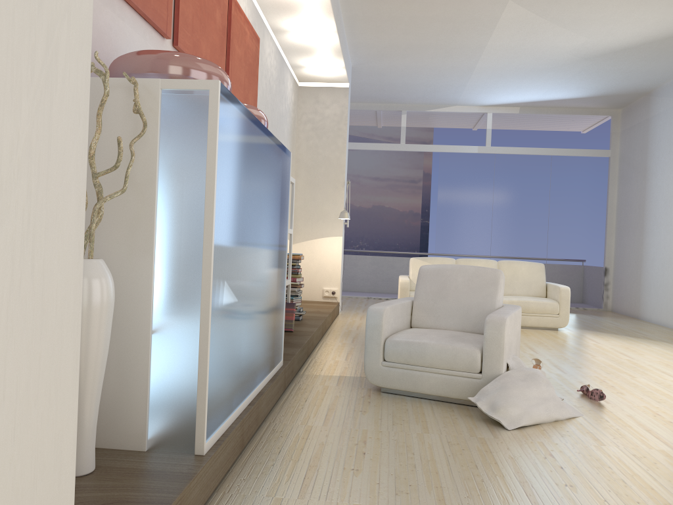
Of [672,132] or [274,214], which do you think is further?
[672,132]

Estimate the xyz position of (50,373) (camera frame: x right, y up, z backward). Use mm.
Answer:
(-532, -226, -1085)

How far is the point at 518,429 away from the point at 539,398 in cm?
31

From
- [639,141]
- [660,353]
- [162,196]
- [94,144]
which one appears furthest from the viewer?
[639,141]

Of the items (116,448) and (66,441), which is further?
(116,448)

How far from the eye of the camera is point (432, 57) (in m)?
7.96

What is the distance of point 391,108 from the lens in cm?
1067

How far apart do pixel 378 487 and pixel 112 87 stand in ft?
6.14

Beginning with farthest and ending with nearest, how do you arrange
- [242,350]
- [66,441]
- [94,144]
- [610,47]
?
[610,47]
[242,350]
[94,144]
[66,441]

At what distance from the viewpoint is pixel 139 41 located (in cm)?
302

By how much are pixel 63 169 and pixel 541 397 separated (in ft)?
10.1

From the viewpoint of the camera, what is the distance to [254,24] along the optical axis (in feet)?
18.0

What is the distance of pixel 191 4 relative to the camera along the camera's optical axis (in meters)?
3.66

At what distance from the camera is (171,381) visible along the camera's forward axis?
2183 mm

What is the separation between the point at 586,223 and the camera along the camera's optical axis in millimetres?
10428

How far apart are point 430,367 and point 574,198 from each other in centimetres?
784

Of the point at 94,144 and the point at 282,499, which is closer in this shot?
the point at 94,144

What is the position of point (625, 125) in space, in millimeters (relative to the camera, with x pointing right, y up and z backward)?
(5005, 2203, -10098)

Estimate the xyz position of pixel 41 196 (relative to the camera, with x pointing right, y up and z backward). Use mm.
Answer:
(-521, 99, -1028)

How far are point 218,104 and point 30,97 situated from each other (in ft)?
3.95

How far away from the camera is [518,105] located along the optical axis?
10.4m

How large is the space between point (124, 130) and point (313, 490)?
156 cm

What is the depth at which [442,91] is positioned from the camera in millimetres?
9626
